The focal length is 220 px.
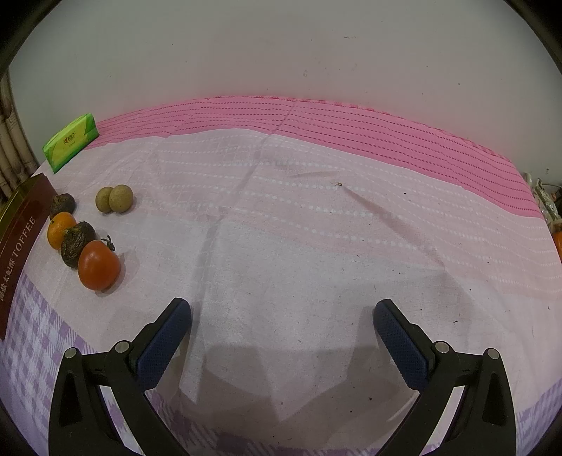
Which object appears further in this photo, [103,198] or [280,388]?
[103,198]

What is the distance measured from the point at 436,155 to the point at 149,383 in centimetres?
34.3

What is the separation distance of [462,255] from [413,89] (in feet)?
0.913

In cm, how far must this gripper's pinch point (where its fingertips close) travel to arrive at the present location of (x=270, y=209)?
6.1

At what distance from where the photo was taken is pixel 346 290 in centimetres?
11.8

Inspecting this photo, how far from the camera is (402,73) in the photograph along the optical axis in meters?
0.220

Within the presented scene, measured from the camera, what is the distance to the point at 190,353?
0.316 ft

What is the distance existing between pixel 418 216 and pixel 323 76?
26.3 centimetres

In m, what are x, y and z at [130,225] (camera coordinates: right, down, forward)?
(-0.125, -0.011, 0.149)

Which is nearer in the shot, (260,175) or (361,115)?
(260,175)

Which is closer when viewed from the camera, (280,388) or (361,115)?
(280,388)

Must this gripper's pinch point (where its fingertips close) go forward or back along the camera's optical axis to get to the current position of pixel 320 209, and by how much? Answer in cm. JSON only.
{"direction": "forward", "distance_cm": 2.1}

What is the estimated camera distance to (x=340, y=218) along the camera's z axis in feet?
0.478

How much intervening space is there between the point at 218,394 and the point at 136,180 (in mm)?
209

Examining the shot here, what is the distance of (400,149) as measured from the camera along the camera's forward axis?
0.217 meters

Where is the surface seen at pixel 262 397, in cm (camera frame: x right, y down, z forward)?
(-0.9, 7.8, 8.5)

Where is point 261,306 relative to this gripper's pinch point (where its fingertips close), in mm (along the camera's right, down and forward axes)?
(-12, 1, -16)

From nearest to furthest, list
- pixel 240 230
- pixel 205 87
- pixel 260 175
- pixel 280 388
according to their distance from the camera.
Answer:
1. pixel 280 388
2. pixel 240 230
3. pixel 260 175
4. pixel 205 87

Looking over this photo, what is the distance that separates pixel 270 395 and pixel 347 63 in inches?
15.26

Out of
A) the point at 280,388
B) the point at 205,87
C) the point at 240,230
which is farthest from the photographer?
the point at 205,87

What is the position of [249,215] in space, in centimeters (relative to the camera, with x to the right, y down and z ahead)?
(-2.2, -1.6, 14.8)

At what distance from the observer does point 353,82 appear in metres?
0.259

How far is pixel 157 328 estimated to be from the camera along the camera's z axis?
0.244 ft

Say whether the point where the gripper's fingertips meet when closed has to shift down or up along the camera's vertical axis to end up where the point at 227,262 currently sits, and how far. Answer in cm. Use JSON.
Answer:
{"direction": "up", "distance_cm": 2.2}

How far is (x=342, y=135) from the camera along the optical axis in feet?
0.744

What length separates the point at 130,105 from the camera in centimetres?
33.9

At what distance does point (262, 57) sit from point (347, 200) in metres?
0.288
